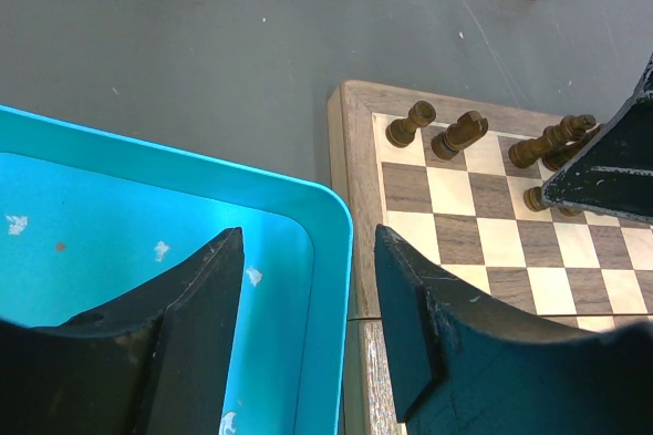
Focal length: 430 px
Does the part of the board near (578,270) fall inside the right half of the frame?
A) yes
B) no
A
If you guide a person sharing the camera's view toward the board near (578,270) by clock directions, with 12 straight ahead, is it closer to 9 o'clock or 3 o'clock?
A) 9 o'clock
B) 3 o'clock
B
